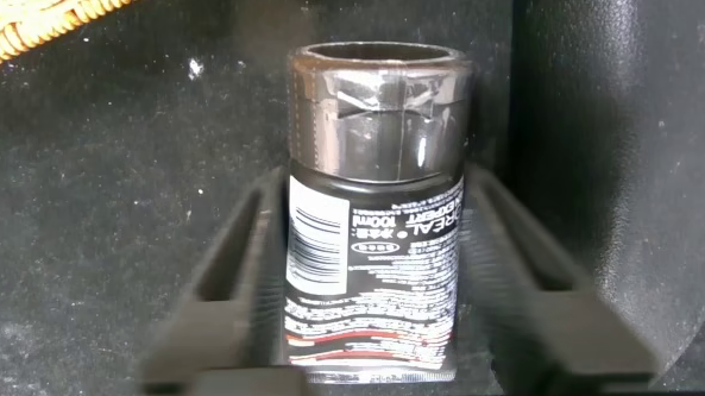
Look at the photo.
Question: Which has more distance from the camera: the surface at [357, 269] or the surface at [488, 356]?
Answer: The more distant is the surface at [488, 356].

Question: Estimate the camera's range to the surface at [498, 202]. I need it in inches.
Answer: It's roughly 3.9 inches from the lens.

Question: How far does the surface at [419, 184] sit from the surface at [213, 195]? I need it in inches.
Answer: 3.1 inches

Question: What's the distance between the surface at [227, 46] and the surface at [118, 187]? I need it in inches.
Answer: roughly 2.5 inches

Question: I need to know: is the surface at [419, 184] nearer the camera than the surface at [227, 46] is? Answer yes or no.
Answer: Yes

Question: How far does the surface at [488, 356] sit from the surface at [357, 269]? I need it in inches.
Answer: About 3.7 inches.

